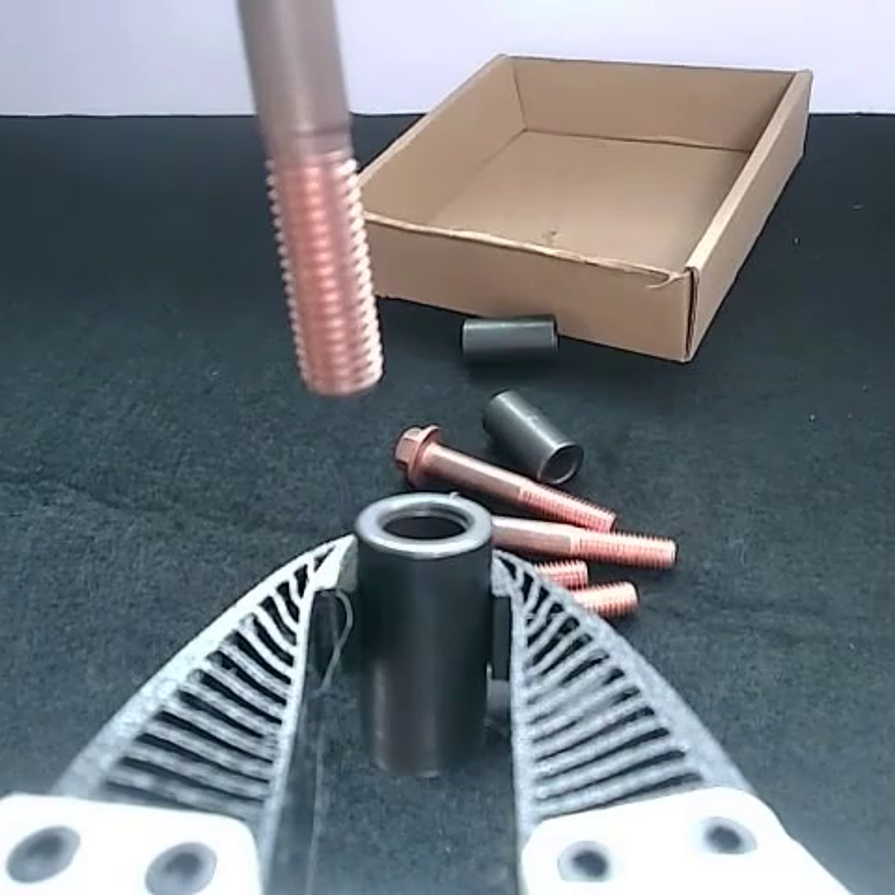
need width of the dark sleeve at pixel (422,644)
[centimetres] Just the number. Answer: 1.9
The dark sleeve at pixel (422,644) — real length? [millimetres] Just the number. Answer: 42
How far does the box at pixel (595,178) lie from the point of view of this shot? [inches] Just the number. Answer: 16.2
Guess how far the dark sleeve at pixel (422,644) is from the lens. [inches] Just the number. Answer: 4.8
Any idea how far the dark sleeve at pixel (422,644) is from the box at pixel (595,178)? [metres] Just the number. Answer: 0.338
